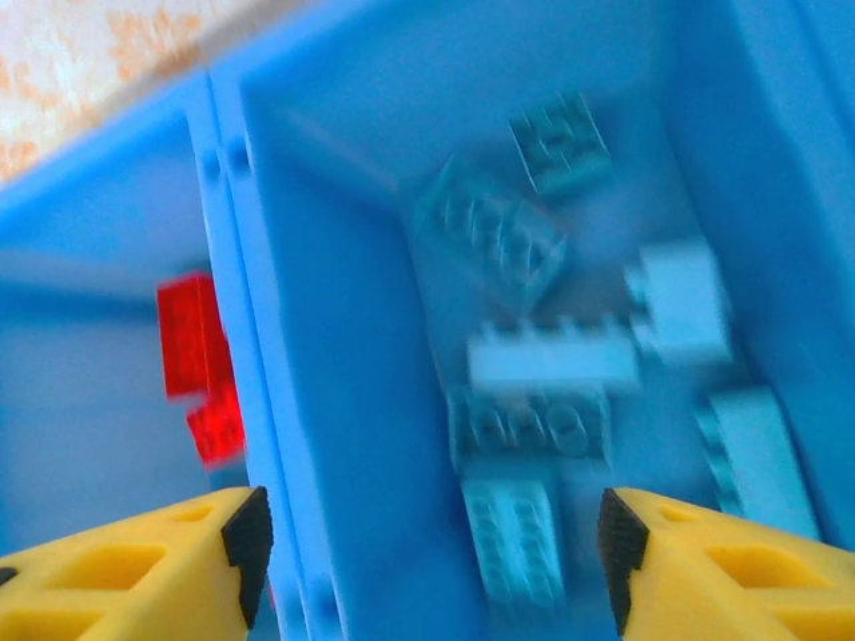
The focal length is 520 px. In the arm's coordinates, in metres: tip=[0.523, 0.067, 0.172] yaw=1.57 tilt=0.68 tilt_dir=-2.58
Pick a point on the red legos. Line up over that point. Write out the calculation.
Red legos: at (193, 361)
Spot straight below the gripper: (557, 435)
Gap right in the image ≈ -0.190 m
Gap up in the image ≈ 0.030 m
Image right, in the arm's axes = (cos(yaw), sin(yaw)) = (cos(1.57), sin(1.57)) = (0.001, 1.000)
Image up, in the arm's axes = (-sin(yaw), cos(yaw)) = (-1.000, 0.001)
Move = gap right × image right + gap up × image up = -0.190 × (0.001, 1.000) + 0.030 × (-1.000, 0.001) = (-0.030, -0.190) m
Target = tip + move = (0.523, 0.067) + (-0.030, -0.190) = (0.493, -0.123) m
Distance to move = √((-0.030)² + (-0.190)²) = 0.192 m
Lined up before the move (within 0.02 m)? 0.192 ≥ 0.02, so no
